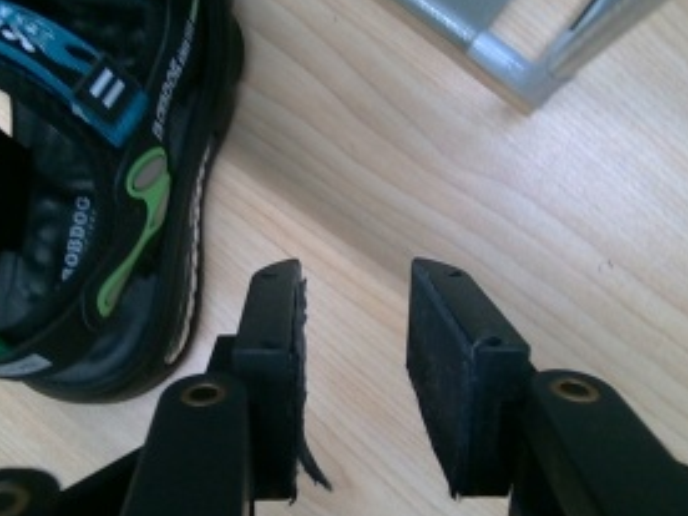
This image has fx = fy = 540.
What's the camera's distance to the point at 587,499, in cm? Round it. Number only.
5
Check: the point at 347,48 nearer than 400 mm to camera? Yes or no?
Yes.
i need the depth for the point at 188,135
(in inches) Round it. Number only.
7
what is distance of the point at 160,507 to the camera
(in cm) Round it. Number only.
5
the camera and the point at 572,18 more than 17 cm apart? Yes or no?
Yes.
